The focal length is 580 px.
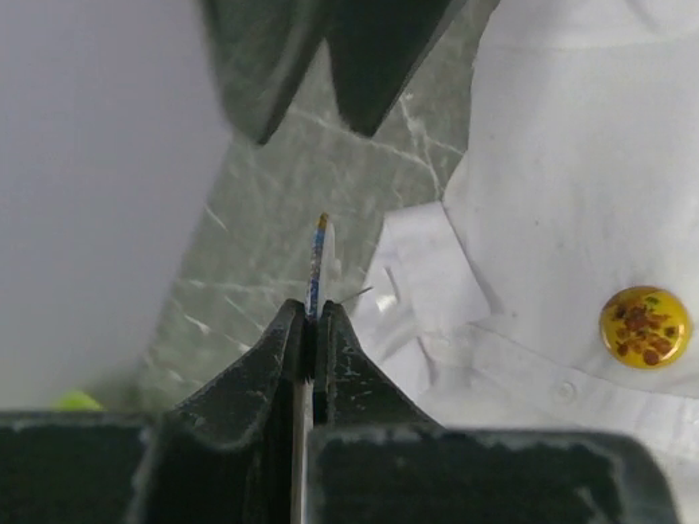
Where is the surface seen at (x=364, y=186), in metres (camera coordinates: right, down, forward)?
(0.013, -0.067, 0.512)

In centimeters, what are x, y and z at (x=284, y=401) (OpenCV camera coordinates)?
(-1.0, 2.0, 8.5)

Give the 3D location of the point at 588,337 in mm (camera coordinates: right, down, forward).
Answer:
(138, 44, 338)

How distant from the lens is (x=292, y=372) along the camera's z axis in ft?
0.317

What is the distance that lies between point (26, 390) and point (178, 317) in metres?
0.165

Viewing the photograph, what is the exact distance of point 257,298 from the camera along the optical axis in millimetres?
558

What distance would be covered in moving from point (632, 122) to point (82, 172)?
0.498 metres

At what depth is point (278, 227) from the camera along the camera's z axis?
1.881ft

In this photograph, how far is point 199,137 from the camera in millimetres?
659

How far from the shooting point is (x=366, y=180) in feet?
1.682

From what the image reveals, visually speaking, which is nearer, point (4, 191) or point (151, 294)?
point (4, 191)

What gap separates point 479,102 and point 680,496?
29.0 cm

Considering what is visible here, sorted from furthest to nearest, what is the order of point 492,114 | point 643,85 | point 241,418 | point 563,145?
1. point 492,114
2. point 563,145
3. point 643,85
4. point 241,418

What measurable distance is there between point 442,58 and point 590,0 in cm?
15.9

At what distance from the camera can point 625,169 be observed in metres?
0.342

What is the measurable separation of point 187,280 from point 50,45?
0.893 ft

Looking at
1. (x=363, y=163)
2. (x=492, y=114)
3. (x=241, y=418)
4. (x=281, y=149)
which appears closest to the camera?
(x=241, y=418)

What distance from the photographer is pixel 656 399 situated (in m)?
0.300

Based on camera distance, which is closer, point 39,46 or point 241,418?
point 241,418

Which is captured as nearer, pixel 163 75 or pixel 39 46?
pixel 39 46

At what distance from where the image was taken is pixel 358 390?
8.8 centimetres

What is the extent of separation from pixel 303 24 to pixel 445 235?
330mm

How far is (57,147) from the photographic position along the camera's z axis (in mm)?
558
